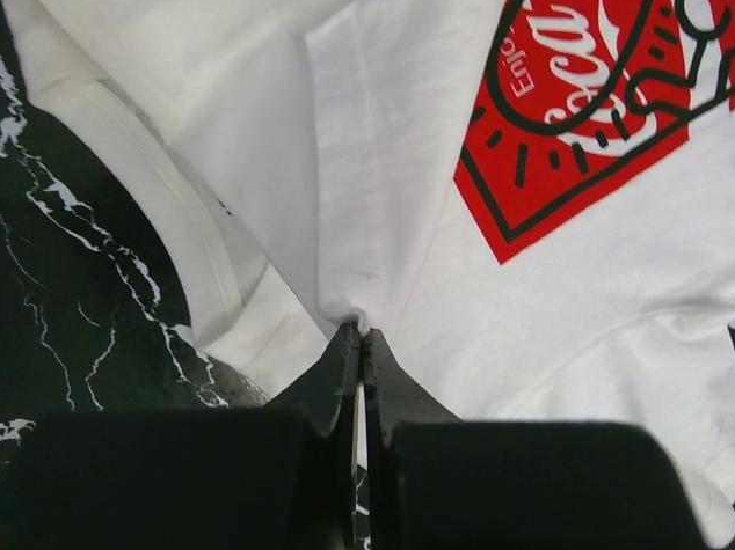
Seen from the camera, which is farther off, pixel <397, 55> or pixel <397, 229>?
Pixel <397, 55>.
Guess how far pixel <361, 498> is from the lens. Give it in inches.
About 3.3 inches.
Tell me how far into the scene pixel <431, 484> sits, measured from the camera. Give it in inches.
About 1.2 inches.
